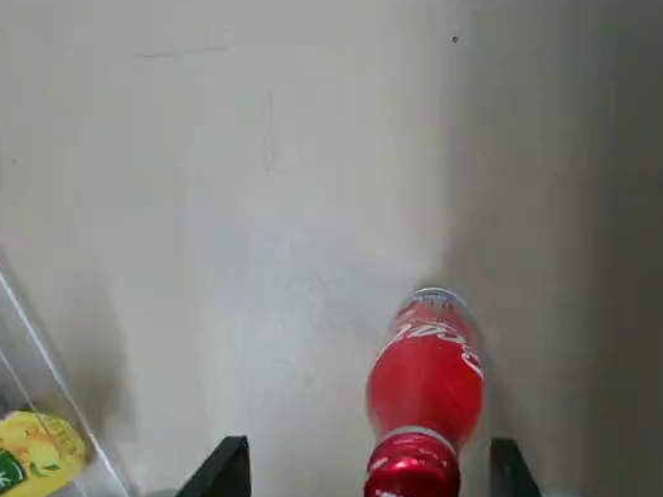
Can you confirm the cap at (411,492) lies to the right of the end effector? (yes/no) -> Yes
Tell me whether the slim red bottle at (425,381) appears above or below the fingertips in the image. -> Above
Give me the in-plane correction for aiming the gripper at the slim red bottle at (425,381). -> 1.8 cm right and 1.6 cm up
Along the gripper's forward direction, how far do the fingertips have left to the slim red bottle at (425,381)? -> 2.7 cm
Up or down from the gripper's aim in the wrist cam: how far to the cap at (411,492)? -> 0.3 cm down
